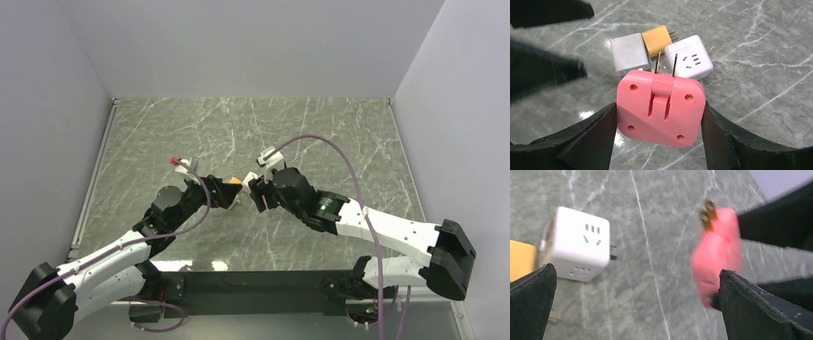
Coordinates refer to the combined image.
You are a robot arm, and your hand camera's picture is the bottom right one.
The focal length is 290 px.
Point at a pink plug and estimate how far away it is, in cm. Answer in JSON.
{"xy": [717, 254], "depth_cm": 17.9}
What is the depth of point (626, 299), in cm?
34.6
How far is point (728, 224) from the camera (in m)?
0.198
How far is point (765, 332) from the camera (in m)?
0.090
